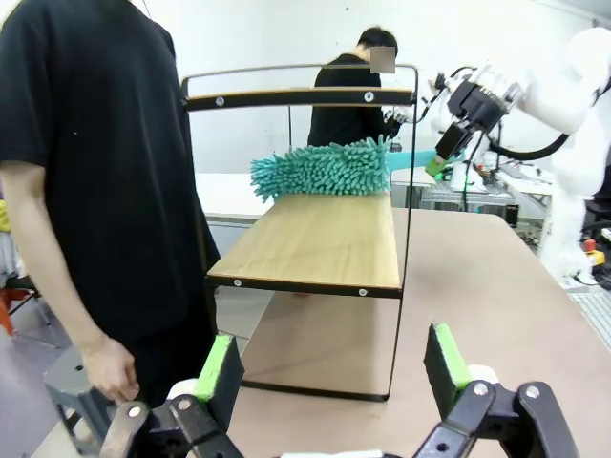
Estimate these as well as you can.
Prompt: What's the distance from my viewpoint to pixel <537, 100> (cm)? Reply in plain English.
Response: Its depth is about 51 centimeters.

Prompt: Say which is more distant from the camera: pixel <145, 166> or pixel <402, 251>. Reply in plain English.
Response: Pixel <402, 251> is further away.

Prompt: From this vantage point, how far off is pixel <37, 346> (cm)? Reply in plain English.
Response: Somewhere near 153 centimeters.

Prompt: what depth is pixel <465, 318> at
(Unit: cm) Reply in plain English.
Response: Around 52 centimeters.

